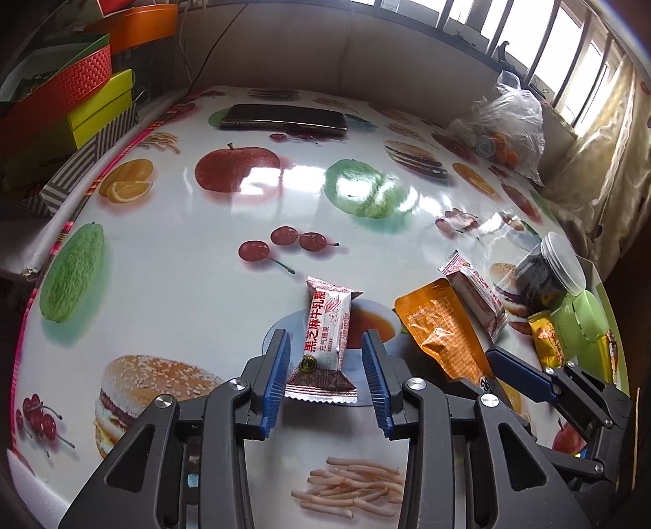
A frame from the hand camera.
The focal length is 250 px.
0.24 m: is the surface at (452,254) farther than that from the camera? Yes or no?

no

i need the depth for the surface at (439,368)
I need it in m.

roughly 0.127 m

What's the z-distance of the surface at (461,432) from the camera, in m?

roughly 0.063 m

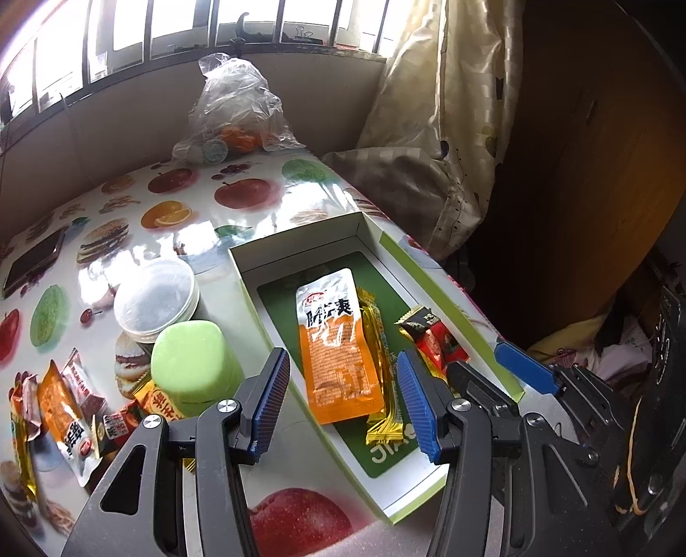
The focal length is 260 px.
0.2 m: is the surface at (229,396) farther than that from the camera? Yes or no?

no

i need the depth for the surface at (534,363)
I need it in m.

roughly 0.138 m

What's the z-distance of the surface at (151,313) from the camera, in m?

roughly 0.141 m

